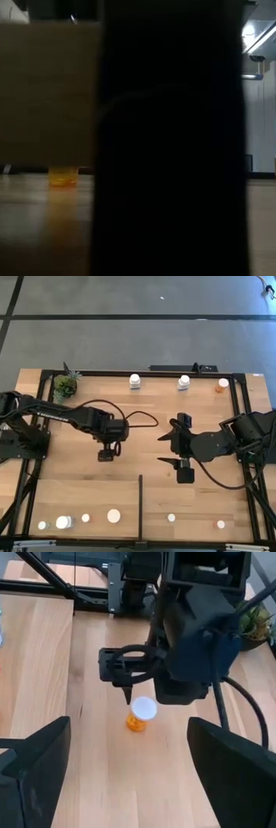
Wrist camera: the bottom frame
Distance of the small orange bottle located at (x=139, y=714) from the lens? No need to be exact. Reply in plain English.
Roughly 426 mm from the viewpoint.

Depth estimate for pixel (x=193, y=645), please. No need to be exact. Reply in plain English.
The depth is 222 mm.

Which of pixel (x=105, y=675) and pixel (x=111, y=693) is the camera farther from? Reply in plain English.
Pixel (x=111, y=693), it's more distant.

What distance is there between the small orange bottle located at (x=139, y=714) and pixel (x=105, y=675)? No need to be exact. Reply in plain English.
125 mm

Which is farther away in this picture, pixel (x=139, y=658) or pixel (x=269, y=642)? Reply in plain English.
Pixel (x=269, y=642) is the farther one.

